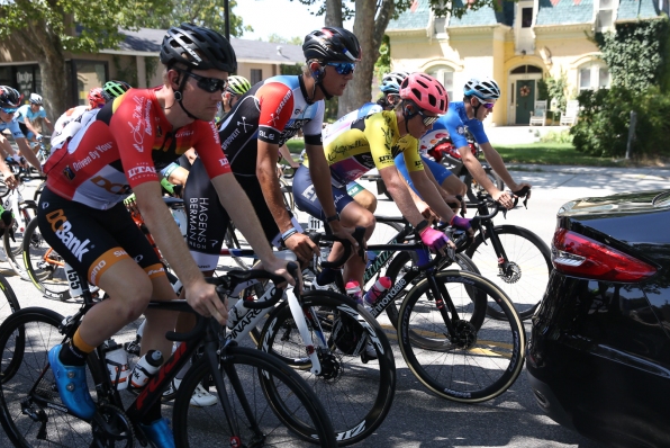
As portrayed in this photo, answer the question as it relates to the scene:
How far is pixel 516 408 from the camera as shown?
4516 mm

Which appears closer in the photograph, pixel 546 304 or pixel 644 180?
pixel 546 304

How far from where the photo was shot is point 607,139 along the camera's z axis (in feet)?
71.0

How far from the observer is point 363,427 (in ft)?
12.9

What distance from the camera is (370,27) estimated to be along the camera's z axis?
18308 millimetres

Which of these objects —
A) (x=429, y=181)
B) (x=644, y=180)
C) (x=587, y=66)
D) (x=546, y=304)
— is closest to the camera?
(x=546, y=304)

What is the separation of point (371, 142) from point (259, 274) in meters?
1.93

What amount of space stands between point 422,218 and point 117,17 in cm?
2911

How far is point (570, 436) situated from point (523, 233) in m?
2.32

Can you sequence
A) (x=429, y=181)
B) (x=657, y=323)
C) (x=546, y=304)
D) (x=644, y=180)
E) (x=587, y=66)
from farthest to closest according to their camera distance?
1. (x=587, y=66)
2. (x=644, y=180)
3. (x=429, y=181)
4. (x=546, y=304)
5. (x=657, y=323)

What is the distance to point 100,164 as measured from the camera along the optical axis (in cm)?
345

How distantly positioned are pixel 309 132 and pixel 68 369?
2183 mm

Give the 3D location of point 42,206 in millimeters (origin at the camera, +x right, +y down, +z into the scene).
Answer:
(-1478, -88, 3649)

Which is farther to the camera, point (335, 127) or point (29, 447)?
point (335, 127)

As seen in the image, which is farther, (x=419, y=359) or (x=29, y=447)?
(x=419, y=359)

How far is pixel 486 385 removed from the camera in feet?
15.3

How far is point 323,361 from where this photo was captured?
4.07 m

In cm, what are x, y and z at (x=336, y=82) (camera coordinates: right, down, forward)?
(1, -90, 464)

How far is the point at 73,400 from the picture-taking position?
3.40 metres

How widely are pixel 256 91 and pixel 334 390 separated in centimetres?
197

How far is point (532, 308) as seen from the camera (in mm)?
6366

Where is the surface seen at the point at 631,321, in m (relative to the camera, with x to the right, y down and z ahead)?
(1.26, 0.41, 3.09)

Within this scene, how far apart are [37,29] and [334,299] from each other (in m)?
25.1
